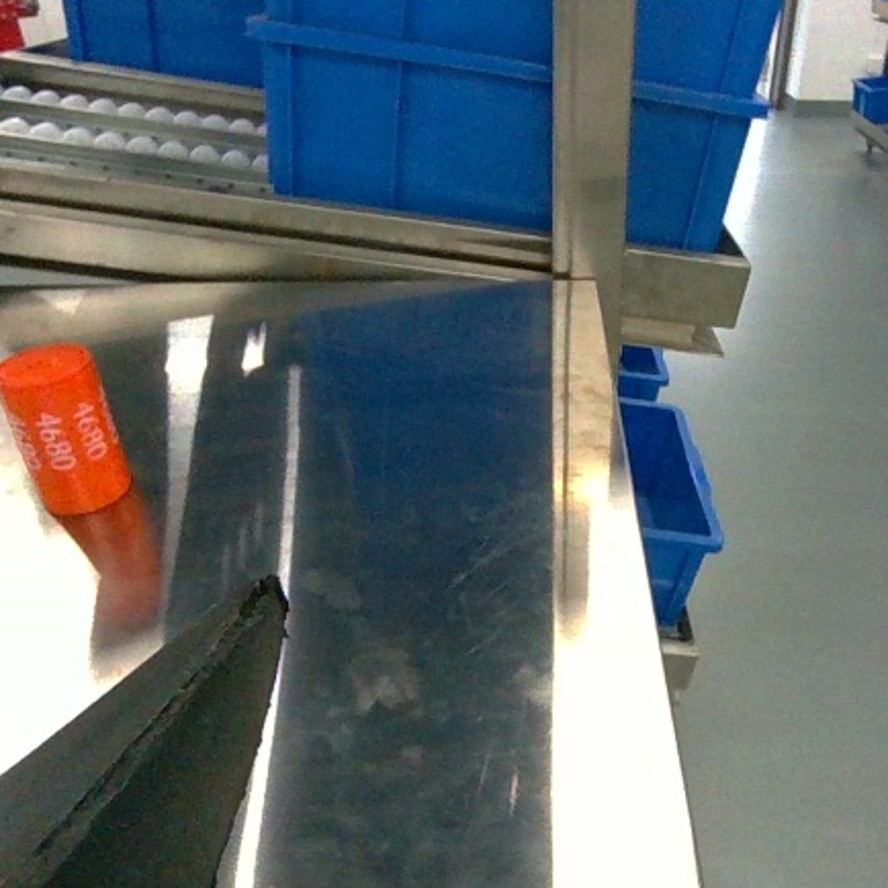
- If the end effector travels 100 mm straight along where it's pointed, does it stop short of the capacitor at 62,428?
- Yes
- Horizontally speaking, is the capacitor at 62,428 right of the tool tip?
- No
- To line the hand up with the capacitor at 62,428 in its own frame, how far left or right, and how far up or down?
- Left by 261 mm, down by 148 mm
